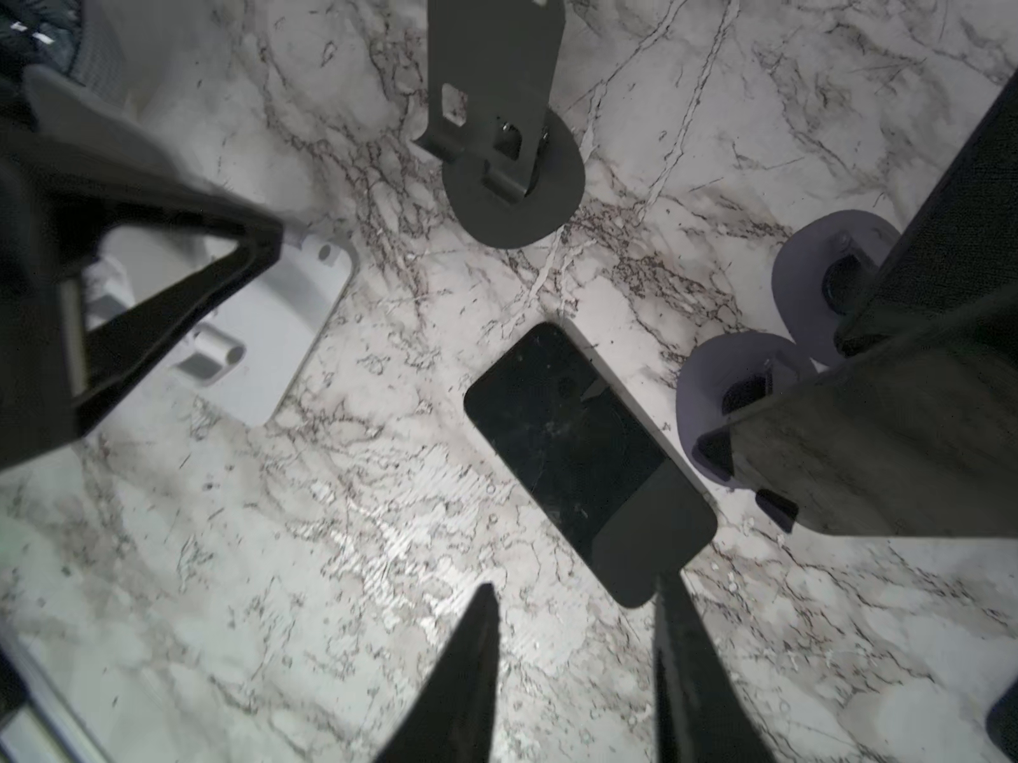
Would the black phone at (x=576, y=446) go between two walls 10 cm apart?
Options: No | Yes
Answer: Yes
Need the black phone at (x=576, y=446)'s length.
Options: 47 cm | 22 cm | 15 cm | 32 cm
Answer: 15 cm
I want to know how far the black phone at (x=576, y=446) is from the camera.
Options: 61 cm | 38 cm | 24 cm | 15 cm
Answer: 24 cm
